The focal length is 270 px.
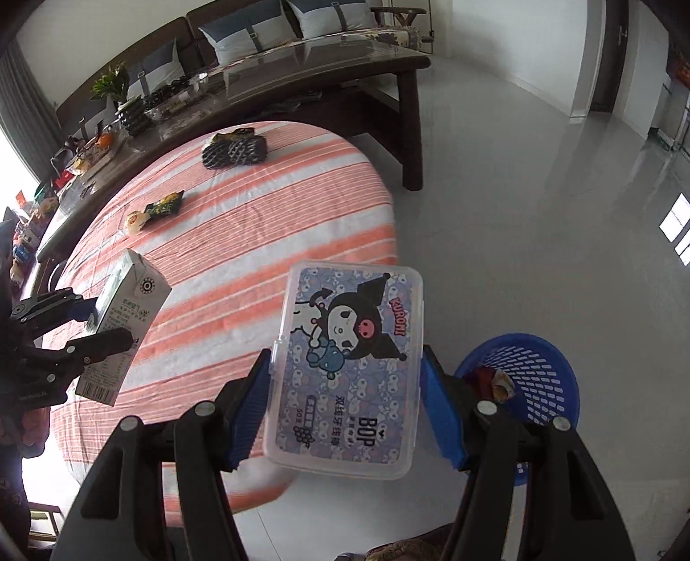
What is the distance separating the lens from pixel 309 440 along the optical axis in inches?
3.30

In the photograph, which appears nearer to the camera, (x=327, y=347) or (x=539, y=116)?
(x=327, y=347)

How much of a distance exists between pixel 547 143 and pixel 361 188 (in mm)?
1490

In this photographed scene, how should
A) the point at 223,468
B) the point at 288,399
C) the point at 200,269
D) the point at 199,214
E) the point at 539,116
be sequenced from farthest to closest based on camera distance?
the point at 539,116 > the point at 199,214 > the point at 200,269 > the point at 288,399 > the point at 223,468

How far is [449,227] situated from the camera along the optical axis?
82.3cm

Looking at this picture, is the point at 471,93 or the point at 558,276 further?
the point at 471,93

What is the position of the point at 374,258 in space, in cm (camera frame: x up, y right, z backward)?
(2.0, 2.6, -24.1)

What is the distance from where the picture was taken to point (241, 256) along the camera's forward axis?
269 mm

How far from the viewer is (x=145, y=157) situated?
470 mm

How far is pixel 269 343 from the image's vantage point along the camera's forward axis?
0.699 feet

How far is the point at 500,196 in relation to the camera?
0.88 metres

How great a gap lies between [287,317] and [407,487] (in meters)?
0.61

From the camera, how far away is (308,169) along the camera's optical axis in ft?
1.08

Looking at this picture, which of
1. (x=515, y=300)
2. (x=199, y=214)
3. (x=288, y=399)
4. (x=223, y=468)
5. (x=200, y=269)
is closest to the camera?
(x=223, y=468)

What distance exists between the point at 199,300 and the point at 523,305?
2.525ft

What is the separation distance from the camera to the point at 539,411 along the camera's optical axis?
40.2 cm

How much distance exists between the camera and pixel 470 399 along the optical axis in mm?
75

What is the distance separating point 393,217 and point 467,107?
1.56 m

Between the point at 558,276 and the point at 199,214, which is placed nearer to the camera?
the point at 199,214

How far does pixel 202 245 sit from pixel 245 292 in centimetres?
10.4

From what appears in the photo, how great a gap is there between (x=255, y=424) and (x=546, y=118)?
212.8cm

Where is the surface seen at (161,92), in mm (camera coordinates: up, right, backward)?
(540, -515, -507)

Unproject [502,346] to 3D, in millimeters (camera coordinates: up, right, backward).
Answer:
(-110, 265, -398)
